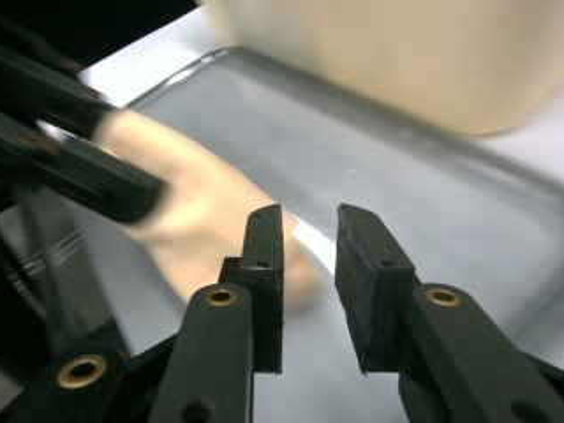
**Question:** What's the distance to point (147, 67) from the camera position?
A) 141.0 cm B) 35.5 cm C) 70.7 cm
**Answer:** B

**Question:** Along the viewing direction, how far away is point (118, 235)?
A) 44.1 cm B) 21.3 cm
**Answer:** B

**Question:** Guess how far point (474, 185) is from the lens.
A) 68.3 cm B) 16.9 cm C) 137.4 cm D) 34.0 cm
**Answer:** B

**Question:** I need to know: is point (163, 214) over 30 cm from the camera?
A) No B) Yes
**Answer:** A

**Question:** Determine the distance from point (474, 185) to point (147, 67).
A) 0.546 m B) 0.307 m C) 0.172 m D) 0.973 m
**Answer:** B

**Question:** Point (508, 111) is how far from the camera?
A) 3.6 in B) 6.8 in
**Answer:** B

